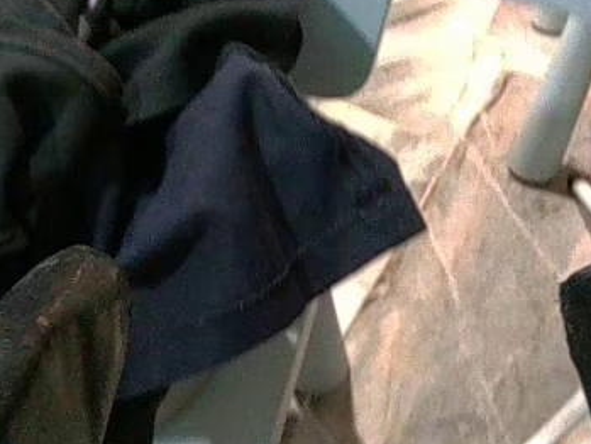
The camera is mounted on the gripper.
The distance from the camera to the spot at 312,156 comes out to two hundred sixty-five millimetres.
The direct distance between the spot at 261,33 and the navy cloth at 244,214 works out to one hundred thirty millimetres.
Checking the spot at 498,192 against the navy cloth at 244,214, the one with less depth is the navy cloth at 244,214.
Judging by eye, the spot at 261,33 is three hundred forty-two millimetres from the camera.
